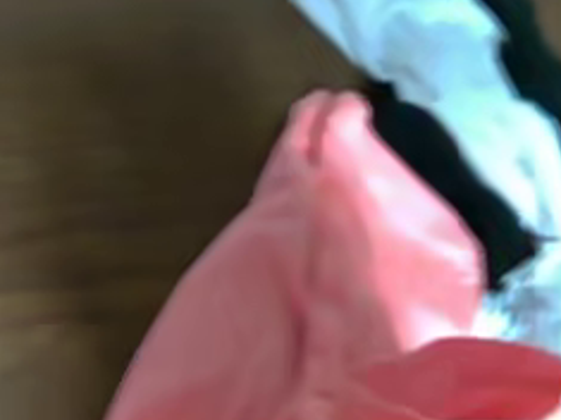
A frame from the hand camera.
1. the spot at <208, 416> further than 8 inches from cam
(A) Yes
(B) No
(A)
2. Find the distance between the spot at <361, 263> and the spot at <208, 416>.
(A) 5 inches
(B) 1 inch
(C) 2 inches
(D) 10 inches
(A)
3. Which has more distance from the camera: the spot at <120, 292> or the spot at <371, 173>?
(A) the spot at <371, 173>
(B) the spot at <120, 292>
(A)
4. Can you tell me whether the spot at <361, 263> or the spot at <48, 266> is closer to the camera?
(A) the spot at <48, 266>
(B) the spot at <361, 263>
(A)
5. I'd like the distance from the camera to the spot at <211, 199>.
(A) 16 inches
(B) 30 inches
(A)
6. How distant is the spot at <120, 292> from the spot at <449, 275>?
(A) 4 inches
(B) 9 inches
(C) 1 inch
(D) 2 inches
(B)
